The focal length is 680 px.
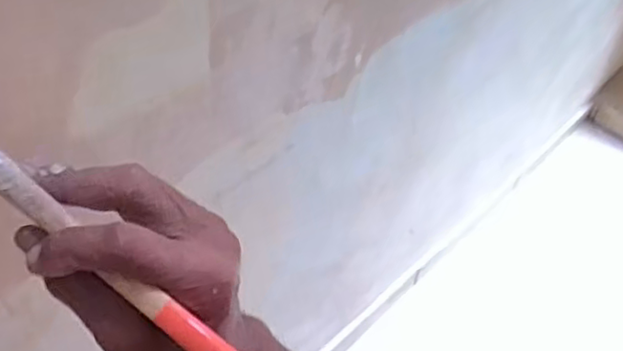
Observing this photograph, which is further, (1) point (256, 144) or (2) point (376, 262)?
(2) point (376, 262)

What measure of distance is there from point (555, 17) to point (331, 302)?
586mm

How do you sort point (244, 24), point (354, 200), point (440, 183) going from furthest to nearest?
point (440, 183), point (354, 200), point (244, 24)

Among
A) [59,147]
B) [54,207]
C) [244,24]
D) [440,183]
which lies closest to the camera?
[54,207]

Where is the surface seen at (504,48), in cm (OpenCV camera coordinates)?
(28.6, -18.8, 103.9)

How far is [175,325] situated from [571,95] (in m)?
1.453

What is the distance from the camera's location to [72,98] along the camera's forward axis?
43.4 cm

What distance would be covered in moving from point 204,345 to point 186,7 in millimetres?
274

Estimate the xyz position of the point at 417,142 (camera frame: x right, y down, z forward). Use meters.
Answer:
(0.143, -0.045, 0.936)

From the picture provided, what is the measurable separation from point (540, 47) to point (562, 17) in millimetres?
66

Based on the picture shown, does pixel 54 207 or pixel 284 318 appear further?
pixel 284 318

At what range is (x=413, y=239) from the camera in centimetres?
121.3

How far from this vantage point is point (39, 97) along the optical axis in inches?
16.35

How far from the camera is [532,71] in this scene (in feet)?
3.874

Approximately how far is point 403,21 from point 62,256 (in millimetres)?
530

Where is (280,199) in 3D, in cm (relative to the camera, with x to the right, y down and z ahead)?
(-3.5, 2.7, 75.2)

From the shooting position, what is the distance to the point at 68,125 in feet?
1.438

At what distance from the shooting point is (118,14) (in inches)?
17.17

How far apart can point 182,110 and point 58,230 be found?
0.249 m

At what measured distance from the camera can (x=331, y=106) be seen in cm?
72.2

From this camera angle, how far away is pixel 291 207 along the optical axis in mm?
788

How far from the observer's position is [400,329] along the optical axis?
2.199 m

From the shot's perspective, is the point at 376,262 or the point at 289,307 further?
the point at 376,262
